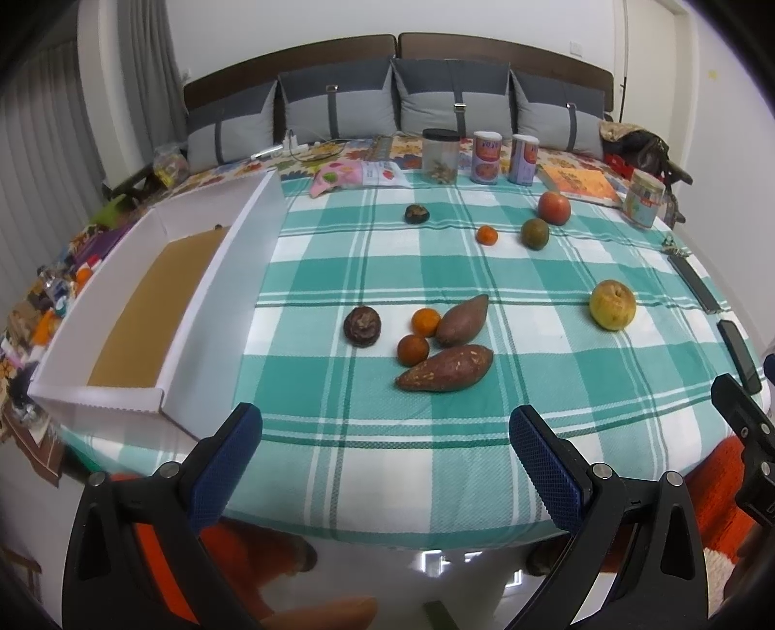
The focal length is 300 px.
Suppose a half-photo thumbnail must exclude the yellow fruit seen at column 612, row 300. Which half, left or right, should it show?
left
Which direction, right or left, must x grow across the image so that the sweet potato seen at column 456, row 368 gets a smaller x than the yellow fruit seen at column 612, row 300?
right
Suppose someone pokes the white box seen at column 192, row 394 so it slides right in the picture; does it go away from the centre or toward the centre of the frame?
toward the centre
